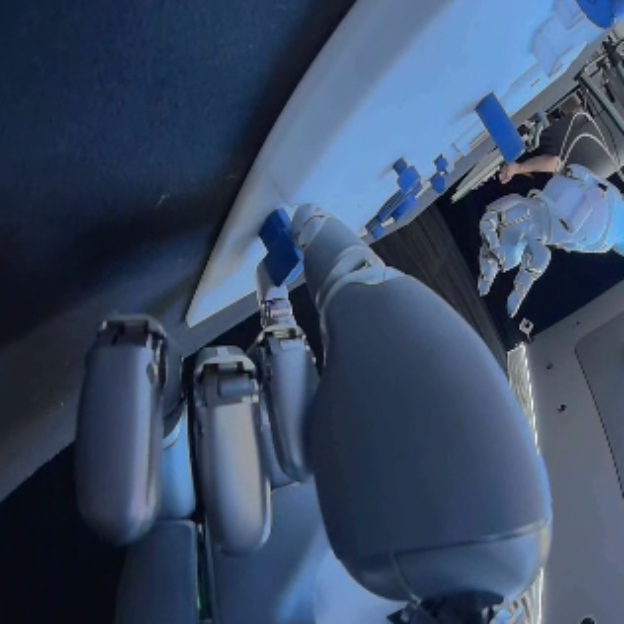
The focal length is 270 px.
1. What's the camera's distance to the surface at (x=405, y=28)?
About 2.2 inches.
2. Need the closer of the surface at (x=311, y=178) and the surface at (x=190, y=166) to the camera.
The surface at (x=190, y=166).
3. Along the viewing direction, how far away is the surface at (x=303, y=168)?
About 3.8 inches.
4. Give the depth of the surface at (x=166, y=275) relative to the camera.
About 4.7 inches.
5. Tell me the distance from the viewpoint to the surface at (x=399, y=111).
About 3.7 inches.
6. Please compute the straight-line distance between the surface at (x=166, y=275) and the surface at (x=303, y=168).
About 3.0 inches.
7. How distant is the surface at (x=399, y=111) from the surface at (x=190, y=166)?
About 3.2 inches.
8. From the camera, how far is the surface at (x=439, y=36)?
About 2.3 inches.
